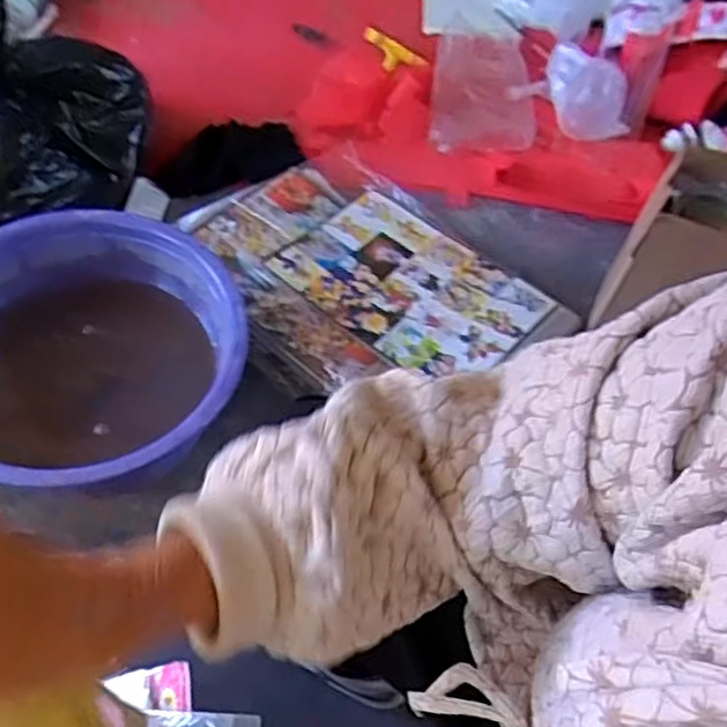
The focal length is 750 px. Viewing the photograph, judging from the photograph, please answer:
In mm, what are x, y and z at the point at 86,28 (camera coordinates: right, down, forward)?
(-385, -457, 1069)

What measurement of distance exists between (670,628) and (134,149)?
0.771 metres

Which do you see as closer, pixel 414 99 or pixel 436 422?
pixel 436 422

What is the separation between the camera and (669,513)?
0.785 ft

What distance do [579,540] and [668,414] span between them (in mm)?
68

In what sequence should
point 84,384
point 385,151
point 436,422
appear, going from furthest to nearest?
point 385,151
point 84,384
point 436,422

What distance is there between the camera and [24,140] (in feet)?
2.515

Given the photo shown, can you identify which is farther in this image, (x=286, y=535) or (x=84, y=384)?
(x=84, y=384)

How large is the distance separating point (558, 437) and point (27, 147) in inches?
26.77

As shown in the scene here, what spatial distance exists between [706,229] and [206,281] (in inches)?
17.85

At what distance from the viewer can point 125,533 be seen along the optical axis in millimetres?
756

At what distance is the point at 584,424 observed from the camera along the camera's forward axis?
28.2cm

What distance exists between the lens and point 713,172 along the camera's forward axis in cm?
75.8

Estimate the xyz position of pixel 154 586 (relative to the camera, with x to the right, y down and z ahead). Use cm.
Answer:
(-7.5, 8.0, 25.6)

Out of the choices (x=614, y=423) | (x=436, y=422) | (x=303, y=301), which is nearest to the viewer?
(x=614, y=423)

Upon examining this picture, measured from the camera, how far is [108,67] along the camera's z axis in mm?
818

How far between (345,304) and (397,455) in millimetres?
485

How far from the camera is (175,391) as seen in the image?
714mm

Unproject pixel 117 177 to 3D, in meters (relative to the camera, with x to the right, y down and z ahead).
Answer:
(-0.270, -0.200, 0.828)

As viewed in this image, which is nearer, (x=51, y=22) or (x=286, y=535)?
(x=286, y=535)

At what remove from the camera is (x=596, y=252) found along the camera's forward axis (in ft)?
3.028

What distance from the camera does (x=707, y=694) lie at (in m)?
0.181

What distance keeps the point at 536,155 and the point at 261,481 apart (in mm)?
783
